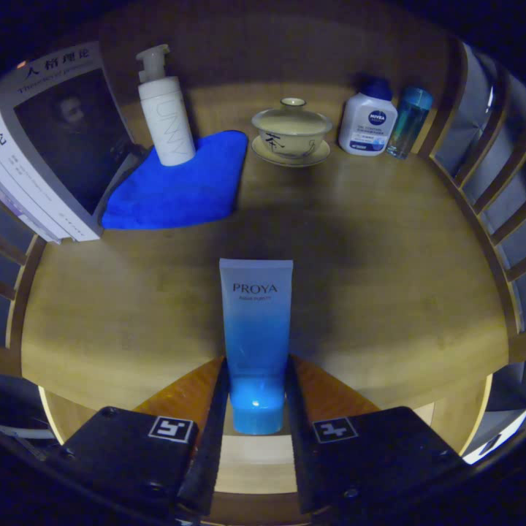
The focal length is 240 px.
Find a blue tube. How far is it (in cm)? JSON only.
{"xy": [256, 321], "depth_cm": 11.2}
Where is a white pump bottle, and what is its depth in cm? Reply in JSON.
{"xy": [165, 109], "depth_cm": 16.7}
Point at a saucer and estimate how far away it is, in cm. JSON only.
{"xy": [292, 133], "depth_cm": 18.6}
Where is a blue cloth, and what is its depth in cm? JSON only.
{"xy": [180, 187], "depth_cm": 20.3}
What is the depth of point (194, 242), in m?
0.194
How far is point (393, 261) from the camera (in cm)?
18.0
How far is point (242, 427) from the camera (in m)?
0.105
